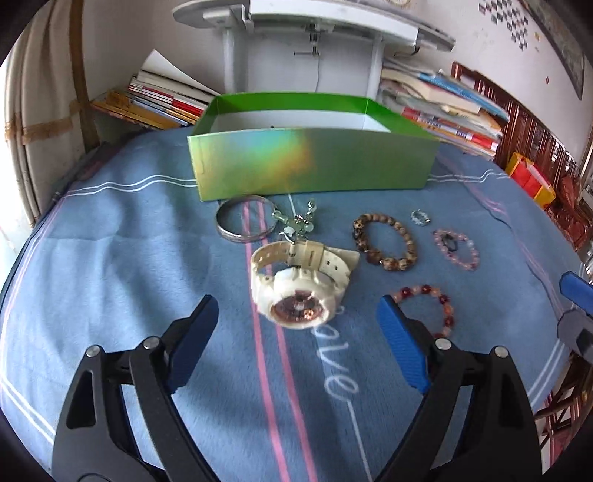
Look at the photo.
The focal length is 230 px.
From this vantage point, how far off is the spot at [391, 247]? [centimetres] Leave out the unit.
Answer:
18.9
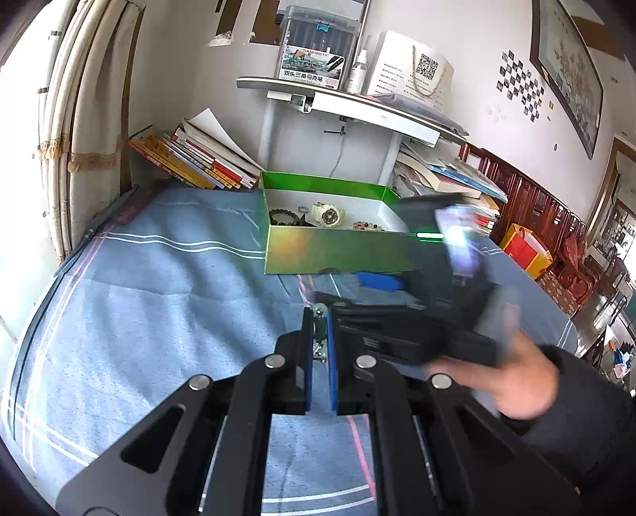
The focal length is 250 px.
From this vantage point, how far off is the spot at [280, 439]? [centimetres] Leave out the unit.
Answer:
14.9
